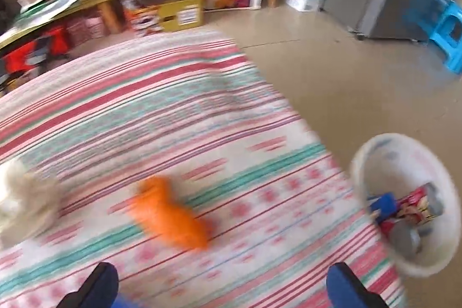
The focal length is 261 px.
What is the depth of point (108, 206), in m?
0.209
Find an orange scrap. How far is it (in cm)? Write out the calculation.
Pixel: (173, 218)
Edges: (149, 233), (186, 205)
Size in the image = sqrt((186 - 149)^2 + (233 - 205)^2) = 46 px
Physical size: about 3.6 cm
Depth = focal length * physical size / size in the image = 261 * 3.6 / 46 = 20.4 cm
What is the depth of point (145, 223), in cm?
19.1
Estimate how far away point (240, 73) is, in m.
0.300
